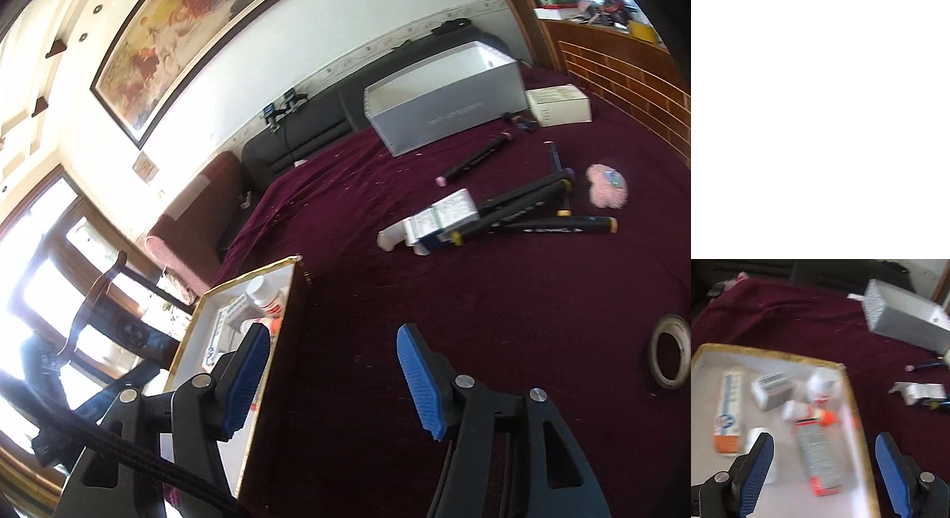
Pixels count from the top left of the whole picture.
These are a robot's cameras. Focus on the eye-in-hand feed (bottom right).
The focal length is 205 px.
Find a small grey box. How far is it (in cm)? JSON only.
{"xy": [770, 390], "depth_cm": 25.0}
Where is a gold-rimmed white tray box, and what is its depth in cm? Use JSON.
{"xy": [865, 460], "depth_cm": 21.4}
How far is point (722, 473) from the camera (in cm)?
7.4
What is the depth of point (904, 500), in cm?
6.7
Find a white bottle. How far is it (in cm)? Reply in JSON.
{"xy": [822, 383], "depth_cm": 26.1}
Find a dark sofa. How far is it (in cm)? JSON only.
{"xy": [789, 260], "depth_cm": 124.9}
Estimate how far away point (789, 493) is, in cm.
19.6
